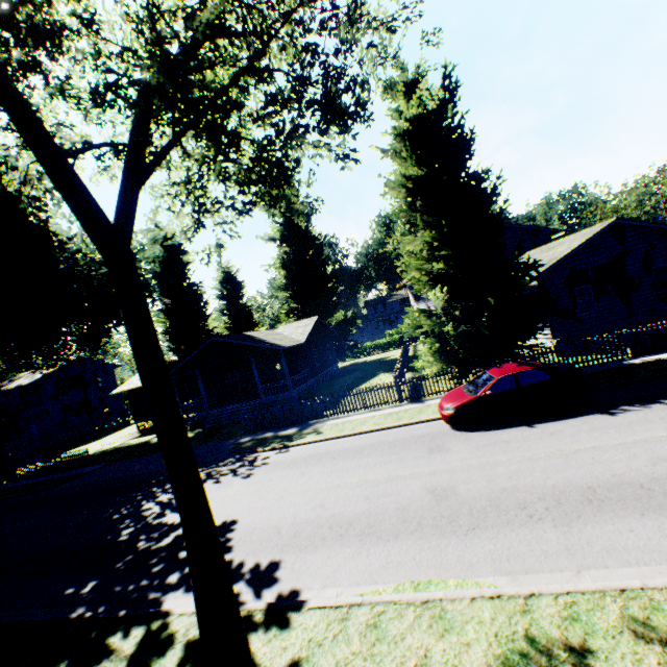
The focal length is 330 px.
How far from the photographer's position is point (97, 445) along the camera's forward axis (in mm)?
31953

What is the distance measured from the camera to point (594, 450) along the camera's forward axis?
328 inches

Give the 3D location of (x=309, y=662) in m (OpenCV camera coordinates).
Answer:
(-0.35, 4.66, 4.72)

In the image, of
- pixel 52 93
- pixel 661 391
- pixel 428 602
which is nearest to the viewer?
pixel 428 602

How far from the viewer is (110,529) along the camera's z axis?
11352 mm

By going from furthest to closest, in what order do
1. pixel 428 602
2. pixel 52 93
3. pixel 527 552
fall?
1. pixel 52 93
2. pixel 527 552
3. pixel 428 602

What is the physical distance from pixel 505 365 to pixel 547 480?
5677 mm

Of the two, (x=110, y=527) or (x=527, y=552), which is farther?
(x=110, y=527)

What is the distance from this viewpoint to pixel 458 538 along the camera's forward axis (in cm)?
656

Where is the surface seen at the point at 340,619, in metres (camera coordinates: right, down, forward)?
(0.11, 4.54, 5.29)

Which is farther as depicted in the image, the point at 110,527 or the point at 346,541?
the point at 110,527

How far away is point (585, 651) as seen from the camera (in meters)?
3.95

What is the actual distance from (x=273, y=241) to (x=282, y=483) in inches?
1425

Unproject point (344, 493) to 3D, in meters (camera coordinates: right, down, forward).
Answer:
(0.31, 4.59, 9.56)

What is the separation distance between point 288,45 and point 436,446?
1215cm

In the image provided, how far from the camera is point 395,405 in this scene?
17.2 m

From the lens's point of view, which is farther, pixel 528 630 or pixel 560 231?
pixel 560 231

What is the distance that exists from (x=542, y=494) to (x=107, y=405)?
177 feet

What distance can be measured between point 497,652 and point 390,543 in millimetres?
2905

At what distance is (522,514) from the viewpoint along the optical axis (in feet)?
22.1

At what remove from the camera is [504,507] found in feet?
23.3

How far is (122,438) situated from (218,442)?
740 inches

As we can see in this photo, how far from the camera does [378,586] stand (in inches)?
232
